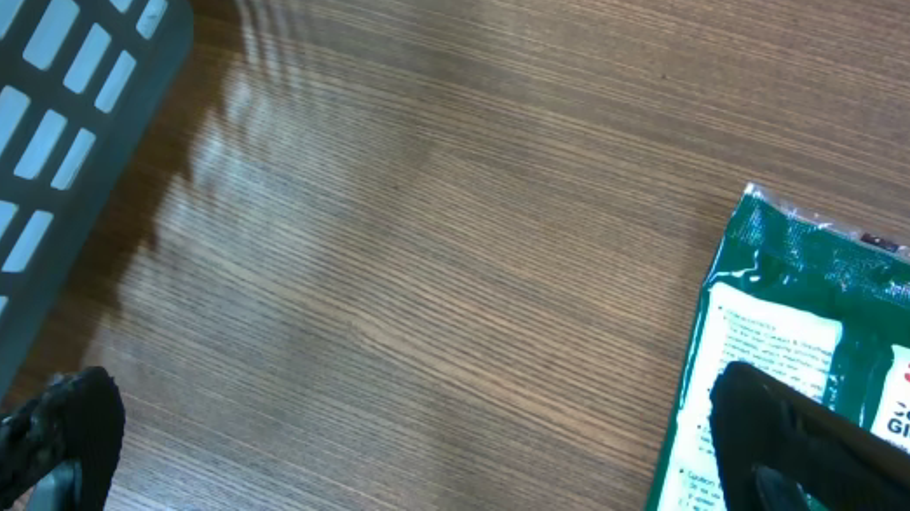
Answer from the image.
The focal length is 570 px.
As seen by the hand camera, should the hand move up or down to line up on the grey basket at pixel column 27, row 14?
up
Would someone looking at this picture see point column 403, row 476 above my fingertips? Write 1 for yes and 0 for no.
0
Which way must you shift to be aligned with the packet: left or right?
right
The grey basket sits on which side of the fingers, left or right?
left
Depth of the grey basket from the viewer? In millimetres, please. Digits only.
181
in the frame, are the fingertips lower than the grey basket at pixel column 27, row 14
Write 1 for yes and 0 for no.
1
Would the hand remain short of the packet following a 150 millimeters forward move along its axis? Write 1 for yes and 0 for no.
0
